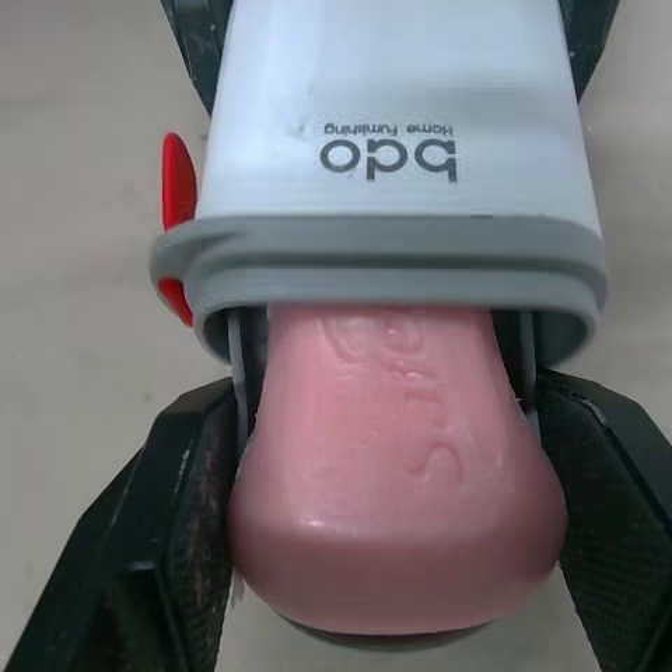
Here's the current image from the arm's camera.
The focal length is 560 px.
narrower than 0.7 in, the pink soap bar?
No.
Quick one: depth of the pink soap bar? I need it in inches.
2.8 in.
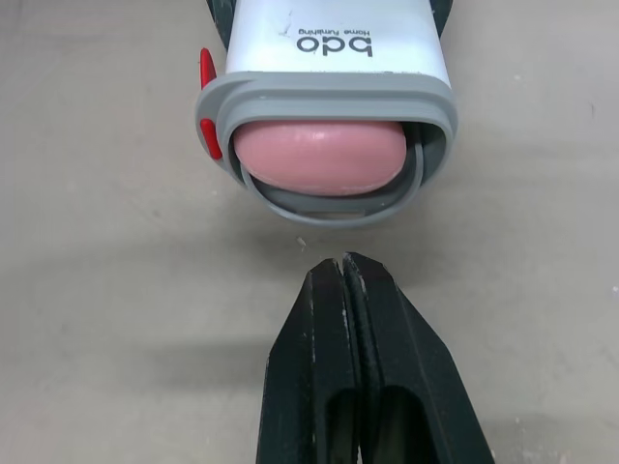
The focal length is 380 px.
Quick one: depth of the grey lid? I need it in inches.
3.7 in.
